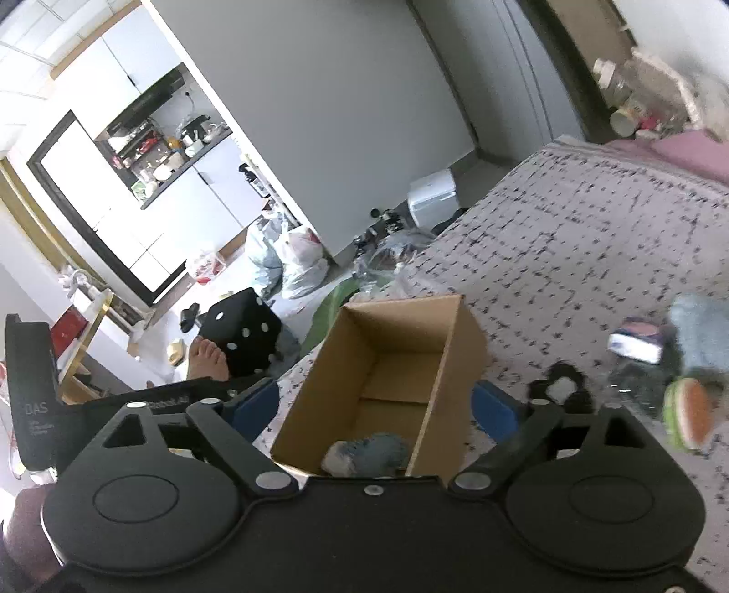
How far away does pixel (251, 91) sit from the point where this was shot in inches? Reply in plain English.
That's 41.0 inches.
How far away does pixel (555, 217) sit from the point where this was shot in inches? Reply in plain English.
That's 17.3 inches.
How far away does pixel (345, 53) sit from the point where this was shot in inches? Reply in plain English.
That's 43.5 inches.
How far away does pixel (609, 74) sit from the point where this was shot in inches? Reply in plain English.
That's 17.8 inches.
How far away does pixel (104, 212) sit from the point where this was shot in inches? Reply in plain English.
That's 85.3 inches.
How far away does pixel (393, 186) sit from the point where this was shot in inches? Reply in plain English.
That's 58.3 inches.
